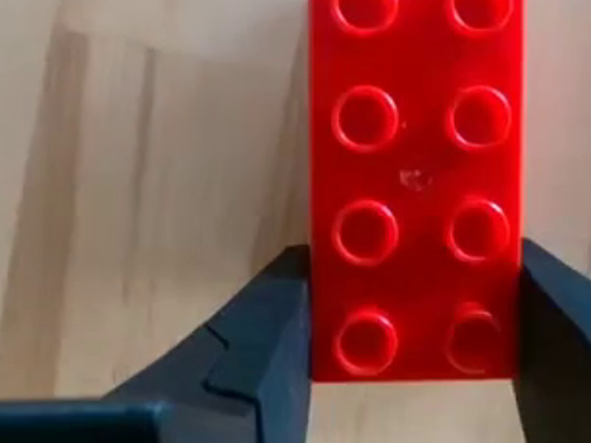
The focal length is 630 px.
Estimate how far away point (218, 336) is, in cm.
7.1
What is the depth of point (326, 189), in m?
0.089
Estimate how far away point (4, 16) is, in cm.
11.6
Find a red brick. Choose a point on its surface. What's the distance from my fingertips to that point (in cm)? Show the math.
Where the fingertips would meet: at (403, 269), depth ≈ 10.9 cm
Red brick: at (412, 162), depth ≈ 8.9 cm
Ahead = object depth - fingertip depth = 8.9 - 10.9 = -2.0 cm
Right of the fingertips ≈ -0.1 cm
Down from the fingertips ≈ -1.8 cm
Total distance = sqrt(ahead^2 + right^2 + down^2) = sqrt((-2.0)^2 + (-0.1)^2 + (-1.8)^2) = 2.7 cm
